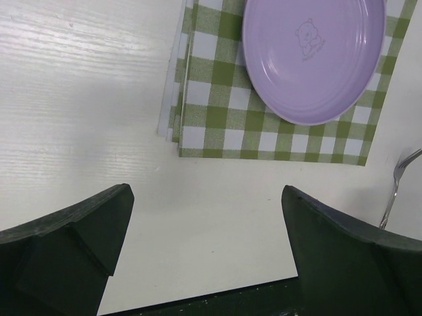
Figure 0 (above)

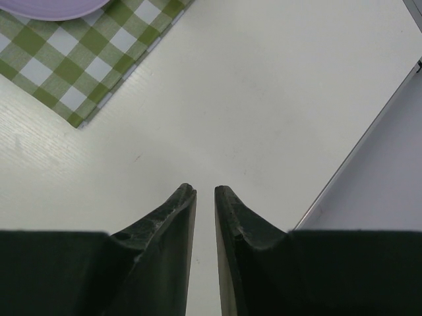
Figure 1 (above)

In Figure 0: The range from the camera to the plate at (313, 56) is 31.2 centimetres.
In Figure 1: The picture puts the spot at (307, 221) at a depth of 48.0 centimetres.
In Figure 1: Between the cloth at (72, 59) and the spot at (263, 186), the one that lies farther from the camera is the spot at (263, 186).
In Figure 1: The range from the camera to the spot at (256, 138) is 40.9 centimetres.
